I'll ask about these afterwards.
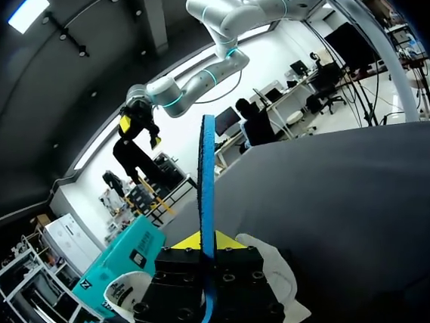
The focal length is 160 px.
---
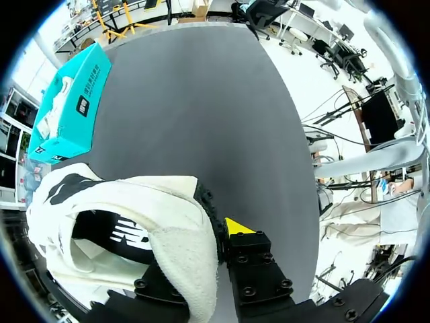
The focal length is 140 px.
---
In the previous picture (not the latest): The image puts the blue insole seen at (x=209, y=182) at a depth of 0.08m.
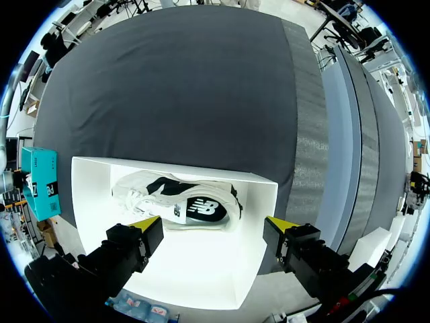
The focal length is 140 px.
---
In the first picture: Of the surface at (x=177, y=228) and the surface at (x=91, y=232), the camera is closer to the surface at (x=177, y=228).
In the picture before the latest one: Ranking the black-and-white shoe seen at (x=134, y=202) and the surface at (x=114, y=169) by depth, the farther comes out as the surface at (x=114, y=169).
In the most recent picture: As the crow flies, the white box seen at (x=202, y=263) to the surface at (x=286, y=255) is 0.34m.
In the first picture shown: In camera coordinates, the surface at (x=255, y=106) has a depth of 1.99m.
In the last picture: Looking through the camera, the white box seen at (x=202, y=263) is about 0.32m away.
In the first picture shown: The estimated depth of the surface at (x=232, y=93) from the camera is 3.26m.
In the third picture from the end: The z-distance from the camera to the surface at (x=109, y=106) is 2.51m.
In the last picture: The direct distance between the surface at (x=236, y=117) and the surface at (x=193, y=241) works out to 0.32m.
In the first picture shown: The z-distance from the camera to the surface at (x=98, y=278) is 0.24m.
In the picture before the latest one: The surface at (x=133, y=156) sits 0.33m from the camera.
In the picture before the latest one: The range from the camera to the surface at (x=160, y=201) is 0.07m.
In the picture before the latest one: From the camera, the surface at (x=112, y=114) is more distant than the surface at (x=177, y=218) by 0.27m.
